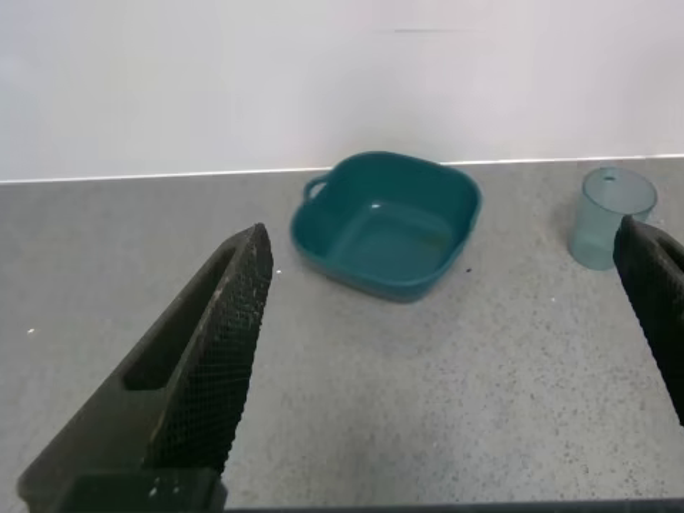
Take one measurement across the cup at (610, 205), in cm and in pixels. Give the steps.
True span ≈ 12.8 cm
Edge pixels: (577, 260), (632, 171)
Span in pixels = √((632 - 577)² + (260 - 171)²) = 105 px
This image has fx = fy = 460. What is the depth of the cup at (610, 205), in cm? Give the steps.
Depth = focal length × true span / span in pixels = 460 × 12.8 / 105 = 56.1 cm
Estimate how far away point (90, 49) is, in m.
0.62
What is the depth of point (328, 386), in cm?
50.6
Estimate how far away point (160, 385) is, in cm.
7.5
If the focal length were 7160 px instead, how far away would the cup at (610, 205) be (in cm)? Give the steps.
Depth = focal length × true span / span in pixels = 7160 × 12.8 / 105 = 872.8 cm
